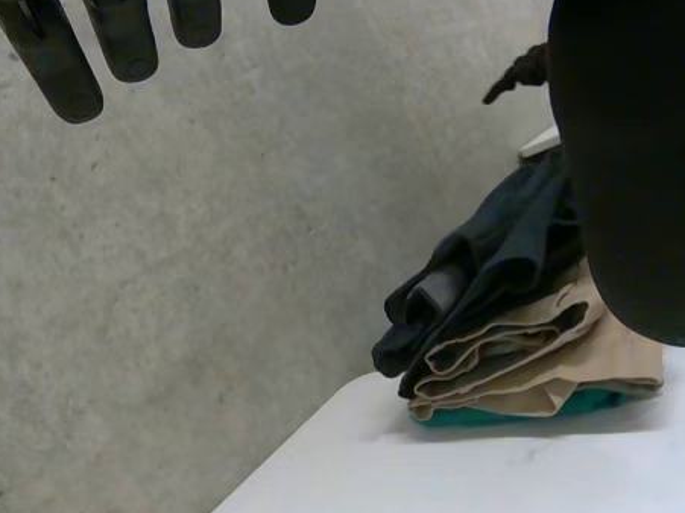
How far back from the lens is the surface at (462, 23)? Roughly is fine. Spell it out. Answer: one hundred sixty-five centimetres
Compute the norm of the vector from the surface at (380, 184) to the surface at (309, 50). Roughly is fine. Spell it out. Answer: twenty-nine centimetres
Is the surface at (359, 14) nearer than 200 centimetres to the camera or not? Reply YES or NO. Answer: YES
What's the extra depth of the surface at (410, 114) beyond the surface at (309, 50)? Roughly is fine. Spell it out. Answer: twenty-one centimetres
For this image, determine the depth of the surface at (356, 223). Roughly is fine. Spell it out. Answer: one hundred eight centimetres
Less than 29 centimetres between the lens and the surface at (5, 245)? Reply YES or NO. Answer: NO
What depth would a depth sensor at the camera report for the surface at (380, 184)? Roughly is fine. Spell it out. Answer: one hundred seventeen centimetres
